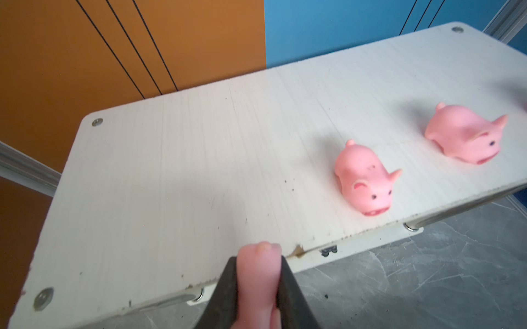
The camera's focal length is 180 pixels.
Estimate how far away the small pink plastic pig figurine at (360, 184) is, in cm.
11.8
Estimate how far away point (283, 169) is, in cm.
15.8
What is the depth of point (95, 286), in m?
0.125
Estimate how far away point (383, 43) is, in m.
0.241
